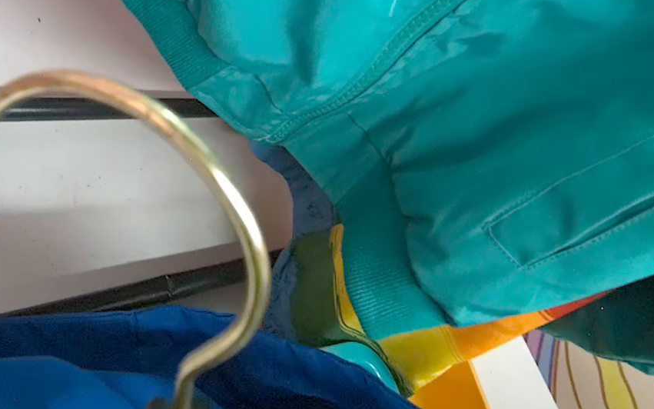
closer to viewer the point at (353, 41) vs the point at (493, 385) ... The point at (353, 41)
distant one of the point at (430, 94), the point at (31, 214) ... The point at (31, 214)
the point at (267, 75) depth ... 27 centimetres
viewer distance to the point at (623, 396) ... 78 centimetres
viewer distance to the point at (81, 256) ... 38 centimetres
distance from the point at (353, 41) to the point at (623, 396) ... 68 centimetres
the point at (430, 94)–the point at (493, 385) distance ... 48 centimetres
